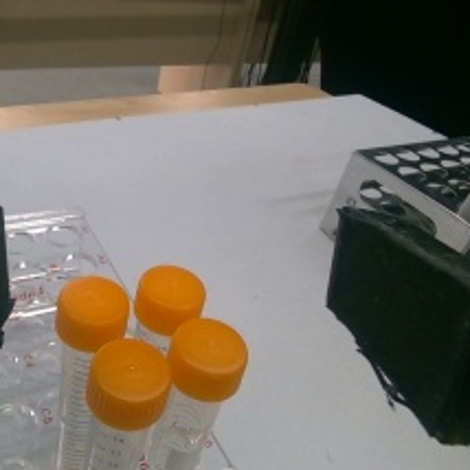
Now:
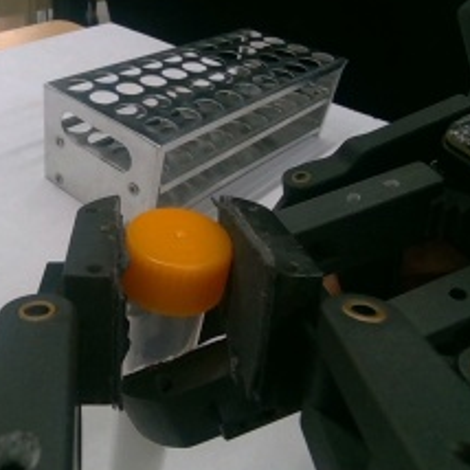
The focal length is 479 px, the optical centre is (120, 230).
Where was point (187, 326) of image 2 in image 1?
out of view
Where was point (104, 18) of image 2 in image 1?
[314, 80]
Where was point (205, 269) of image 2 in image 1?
out of view
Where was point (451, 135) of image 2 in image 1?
out of view
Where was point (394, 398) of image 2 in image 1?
on the gripper
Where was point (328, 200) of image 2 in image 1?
out of view
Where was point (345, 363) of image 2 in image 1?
on the gripper
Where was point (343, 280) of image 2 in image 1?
out of view
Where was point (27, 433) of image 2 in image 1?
on the gripper
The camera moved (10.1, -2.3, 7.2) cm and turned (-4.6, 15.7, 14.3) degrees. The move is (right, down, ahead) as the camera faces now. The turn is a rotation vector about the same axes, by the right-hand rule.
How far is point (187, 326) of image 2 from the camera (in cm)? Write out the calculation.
In image 1: out of view, so can't triangulate
Estimated depth ≈ 9.8 cm
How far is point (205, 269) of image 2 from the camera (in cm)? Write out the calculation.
In image 1: out of view, so can't triangulate
Estimated depth ≈ 9.3 cm
